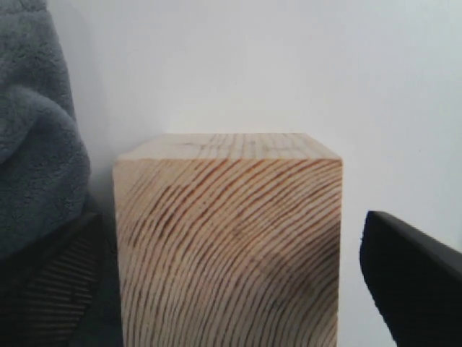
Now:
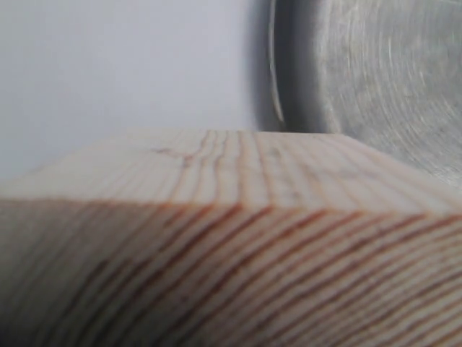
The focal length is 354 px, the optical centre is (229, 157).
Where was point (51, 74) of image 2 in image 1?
[320, 136]
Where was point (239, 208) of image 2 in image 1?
moved
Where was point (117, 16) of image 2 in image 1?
[399, 113]
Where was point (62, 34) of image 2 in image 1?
[347, 110]
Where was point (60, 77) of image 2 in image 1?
[327, 141]
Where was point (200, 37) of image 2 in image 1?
[457, 154]
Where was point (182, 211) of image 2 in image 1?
moved
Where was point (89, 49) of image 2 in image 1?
[362, 129]
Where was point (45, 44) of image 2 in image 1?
[328, 112]
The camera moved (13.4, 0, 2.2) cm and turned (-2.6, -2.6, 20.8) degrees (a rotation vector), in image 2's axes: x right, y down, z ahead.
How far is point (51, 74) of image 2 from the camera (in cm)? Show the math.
Same point in image 1: (320, 136)
Lens distortion: small
Corrected for the turn = (320, 136) rotated by (2.6, 2.6, -20.8) degrees = (321, 85)
Disparity in x = 321 - 51 = 270 px
Pixels from centre = 321 - 229 = 92 px
Depth = (focal length · move right - pixels from centre · move ahead) / disparity = (354 · 13.4 - 92 · 2.2) / 270 = (4743.6 - 202.4) / 270 = 4541.2 / 270 = 16.8 cm
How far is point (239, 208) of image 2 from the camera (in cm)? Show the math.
Same point in image 1: it moved, so can't triangulate
Depth ≈ 5.4 cm
